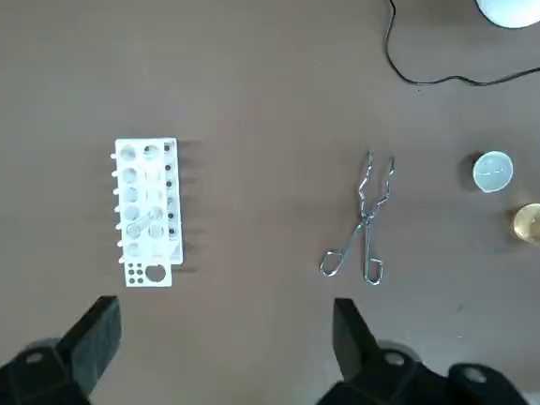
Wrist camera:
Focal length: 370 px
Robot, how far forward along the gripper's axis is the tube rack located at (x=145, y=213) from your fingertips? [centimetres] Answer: 38 cm
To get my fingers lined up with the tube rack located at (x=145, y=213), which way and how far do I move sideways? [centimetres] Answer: left by 15 cm
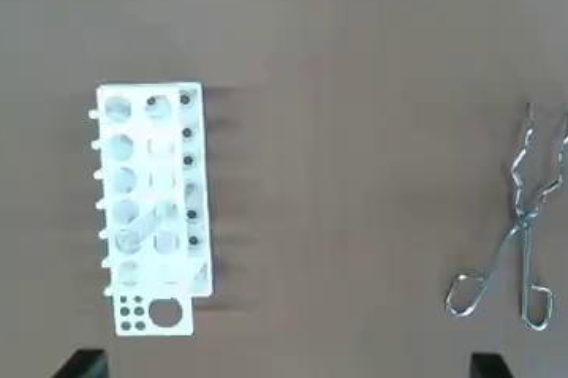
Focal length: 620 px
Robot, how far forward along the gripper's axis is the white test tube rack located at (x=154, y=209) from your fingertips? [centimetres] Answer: 37 cm
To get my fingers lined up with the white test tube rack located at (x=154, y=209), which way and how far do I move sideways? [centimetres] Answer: left by 15 cm
